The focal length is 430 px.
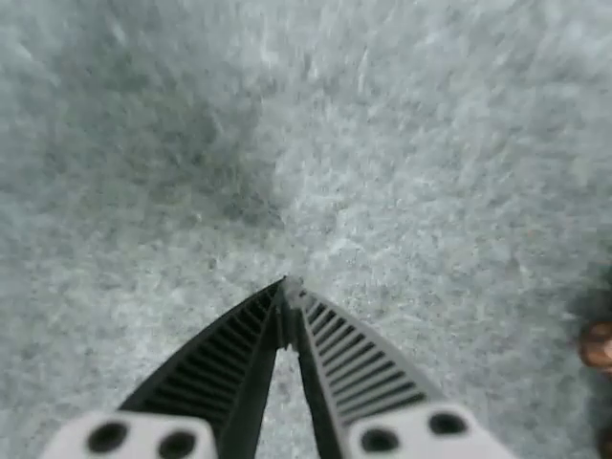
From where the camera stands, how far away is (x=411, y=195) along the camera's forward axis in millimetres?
153

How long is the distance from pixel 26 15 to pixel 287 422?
176 mm

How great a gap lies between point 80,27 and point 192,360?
13.0 centimetres

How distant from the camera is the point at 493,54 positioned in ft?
0.50

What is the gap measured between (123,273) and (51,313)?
0.03 metres

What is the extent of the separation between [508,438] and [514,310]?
47 mm

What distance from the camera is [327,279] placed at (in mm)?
155

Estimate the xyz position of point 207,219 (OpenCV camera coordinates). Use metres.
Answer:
(-0.036, -0.003, 0.156)

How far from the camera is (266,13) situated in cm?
15.3

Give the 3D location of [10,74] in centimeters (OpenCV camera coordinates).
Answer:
(-10.8, -5.6, 15.6)

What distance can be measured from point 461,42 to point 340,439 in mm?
136

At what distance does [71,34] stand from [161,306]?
0.10 m

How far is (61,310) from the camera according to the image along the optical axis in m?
0.16

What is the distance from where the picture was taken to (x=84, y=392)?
16.0cm

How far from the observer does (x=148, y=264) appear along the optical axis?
6.17 inches

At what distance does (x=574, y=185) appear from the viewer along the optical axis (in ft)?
0.50

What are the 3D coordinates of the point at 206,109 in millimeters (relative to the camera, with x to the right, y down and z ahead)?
(-36, -43, 155)

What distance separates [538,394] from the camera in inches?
6.12
